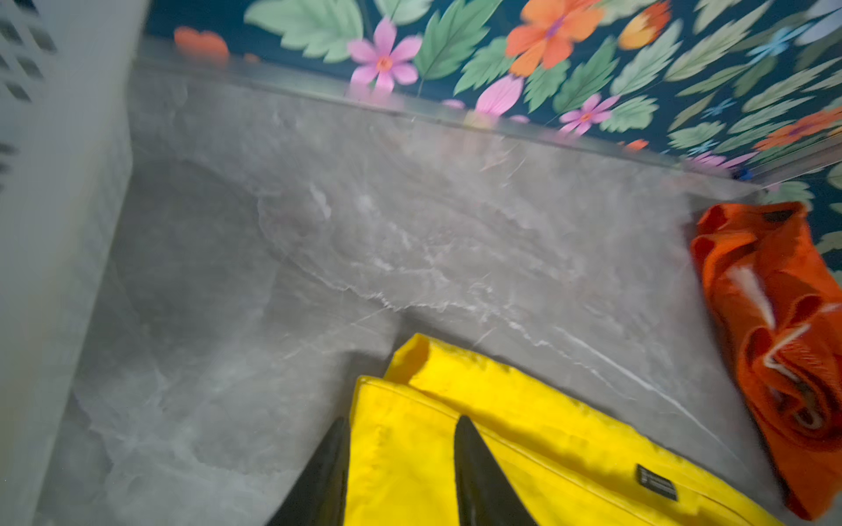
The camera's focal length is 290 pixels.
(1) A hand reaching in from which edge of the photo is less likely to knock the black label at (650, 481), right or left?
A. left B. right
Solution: A.
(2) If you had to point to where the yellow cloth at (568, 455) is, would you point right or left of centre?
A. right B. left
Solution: A.
